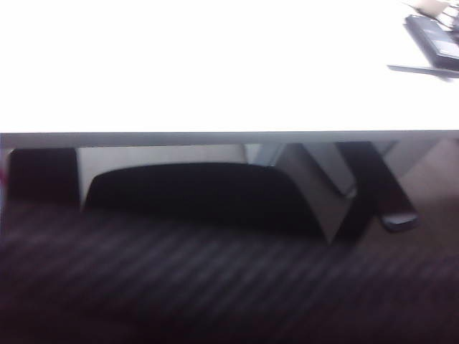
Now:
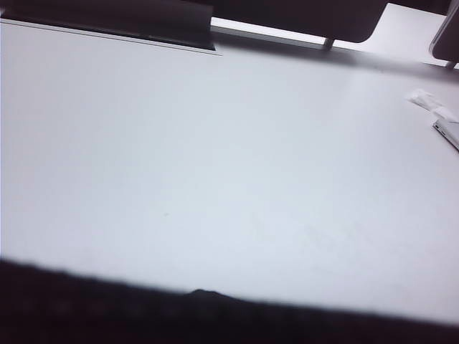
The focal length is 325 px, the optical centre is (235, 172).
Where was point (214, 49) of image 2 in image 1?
out of view
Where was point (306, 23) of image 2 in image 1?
out of view
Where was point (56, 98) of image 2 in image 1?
out of view
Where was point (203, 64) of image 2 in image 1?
out of view
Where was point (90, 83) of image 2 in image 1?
out of view
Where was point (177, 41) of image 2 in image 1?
out of view
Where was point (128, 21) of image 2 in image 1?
out of view
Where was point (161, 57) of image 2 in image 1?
out of view
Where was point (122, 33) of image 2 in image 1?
out of view
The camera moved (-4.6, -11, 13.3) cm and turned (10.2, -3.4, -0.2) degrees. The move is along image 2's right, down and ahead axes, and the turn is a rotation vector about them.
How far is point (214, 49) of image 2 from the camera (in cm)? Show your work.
Match in image 1: out of view, so can't triangulate
Estimated depth ~ 71.2 cm
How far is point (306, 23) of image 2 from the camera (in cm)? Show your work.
Match in image 1: out of view, so can't triangulate
Estimated depth ~ 78.4 cm
